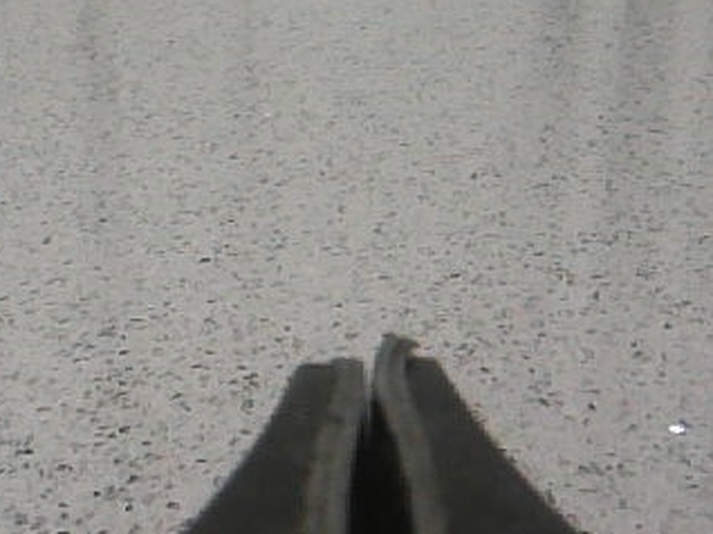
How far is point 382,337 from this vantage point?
0.26 meters

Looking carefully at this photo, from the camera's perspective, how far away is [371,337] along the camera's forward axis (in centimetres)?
26.4

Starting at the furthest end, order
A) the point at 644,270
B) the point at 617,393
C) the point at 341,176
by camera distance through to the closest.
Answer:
1. the point at 341,176
2. the point at 644,270
3. the point at 617,393

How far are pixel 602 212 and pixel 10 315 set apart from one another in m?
0.16

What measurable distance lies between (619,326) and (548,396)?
0.109 feet

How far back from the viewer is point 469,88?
396 millimetres

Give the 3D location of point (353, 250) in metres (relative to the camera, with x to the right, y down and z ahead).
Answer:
(-0.001, -0.005, 0.300)

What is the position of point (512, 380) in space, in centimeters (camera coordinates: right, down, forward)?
(3.5, 2.5, 24.8)

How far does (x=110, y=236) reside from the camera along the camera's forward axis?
0.31 metres

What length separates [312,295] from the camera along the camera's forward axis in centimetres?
28.1

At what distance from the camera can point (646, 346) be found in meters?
0.26

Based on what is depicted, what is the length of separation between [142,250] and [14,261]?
0.03m

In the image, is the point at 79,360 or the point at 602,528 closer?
the point at 602,528

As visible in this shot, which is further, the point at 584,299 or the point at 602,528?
the point at 584,299

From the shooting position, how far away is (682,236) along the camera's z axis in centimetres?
29.8

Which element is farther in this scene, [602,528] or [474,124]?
[474,124]

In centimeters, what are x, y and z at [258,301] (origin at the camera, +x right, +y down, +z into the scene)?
(-2.5, 0.9, 27.9)

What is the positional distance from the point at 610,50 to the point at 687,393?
21.6 cm

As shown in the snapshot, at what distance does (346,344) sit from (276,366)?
0.02 meters

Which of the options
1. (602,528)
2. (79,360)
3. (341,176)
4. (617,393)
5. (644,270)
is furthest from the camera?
(341,176)

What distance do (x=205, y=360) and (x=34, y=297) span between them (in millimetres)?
57

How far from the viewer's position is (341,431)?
0.335ft

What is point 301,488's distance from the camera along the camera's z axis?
90 millimetres
